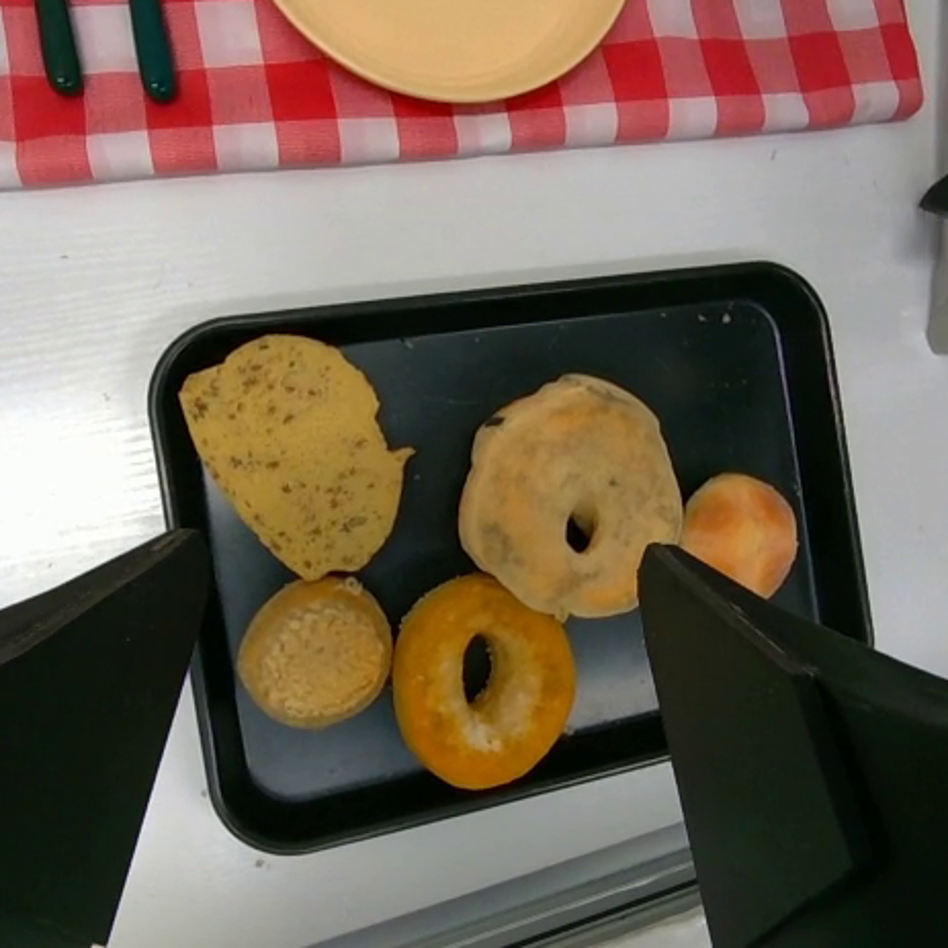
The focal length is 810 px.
Question: With the beige plate at (431, 31) as the reference, is the red checked cloth at (707, 56) to its left or right in the image?
Answer: right

Question: quick one: gripper goes right, does it move toward the black tray at (721, 349)?
Answer: yes

Question: If the red checked cloth at (707, 56) were slid to the black tray at (721, 349), which way would it move in the image, down or up?
Answer: down

